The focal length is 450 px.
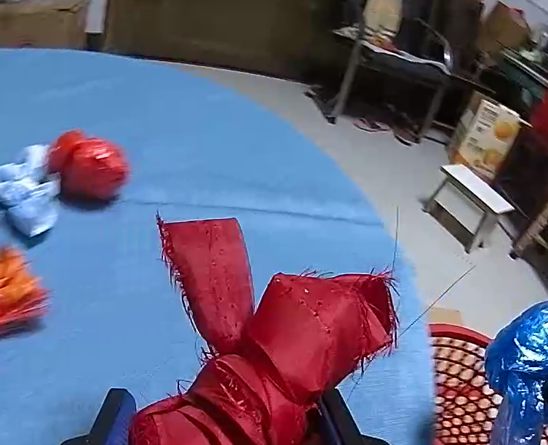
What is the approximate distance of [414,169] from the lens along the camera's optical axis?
214.8cm

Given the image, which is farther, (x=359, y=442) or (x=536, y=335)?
(x=536, y=335)

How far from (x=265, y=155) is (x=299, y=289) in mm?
359

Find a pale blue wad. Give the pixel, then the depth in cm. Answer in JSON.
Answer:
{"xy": [21, 187], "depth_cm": 28.6}

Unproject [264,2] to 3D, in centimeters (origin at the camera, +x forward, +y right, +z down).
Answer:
(242.3, -2.1, -130.8)

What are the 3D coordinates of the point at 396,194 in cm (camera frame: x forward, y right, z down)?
(186.6, 52.6, -12.8)

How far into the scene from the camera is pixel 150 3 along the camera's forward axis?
7.533 feet

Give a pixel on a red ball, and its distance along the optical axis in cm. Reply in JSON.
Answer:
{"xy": [90, 166], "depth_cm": 31.1}

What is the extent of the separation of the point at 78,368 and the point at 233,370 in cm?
15.5

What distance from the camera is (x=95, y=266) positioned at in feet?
0.928

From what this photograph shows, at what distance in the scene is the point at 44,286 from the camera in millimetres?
257

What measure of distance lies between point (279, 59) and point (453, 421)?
2553 mm

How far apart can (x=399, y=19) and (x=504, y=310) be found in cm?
176.6

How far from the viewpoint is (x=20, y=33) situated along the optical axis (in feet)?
5.804

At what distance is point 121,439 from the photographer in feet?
0.292

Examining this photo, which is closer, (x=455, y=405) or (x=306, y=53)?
(x=455, y=405)

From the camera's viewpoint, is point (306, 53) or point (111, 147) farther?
point (306, 53)

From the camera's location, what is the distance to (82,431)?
0.191 metres

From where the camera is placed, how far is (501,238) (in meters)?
1.855
